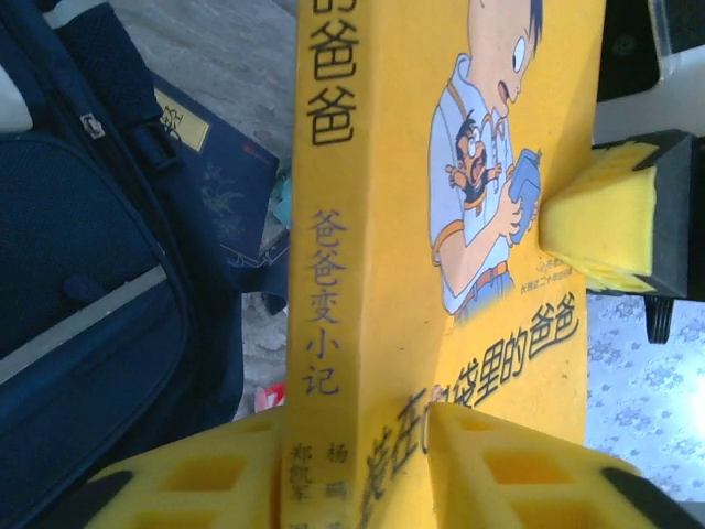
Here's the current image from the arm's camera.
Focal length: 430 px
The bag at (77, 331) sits 210 millimetres from the camera.
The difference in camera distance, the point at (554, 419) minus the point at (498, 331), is 35 millimetres.
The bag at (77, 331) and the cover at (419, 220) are 202 millimetres apart.
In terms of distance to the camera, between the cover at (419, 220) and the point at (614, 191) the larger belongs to the point at (614, 191).
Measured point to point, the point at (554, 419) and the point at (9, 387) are 223 millimetres apart.
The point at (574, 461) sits 64 millimetres from the camera.
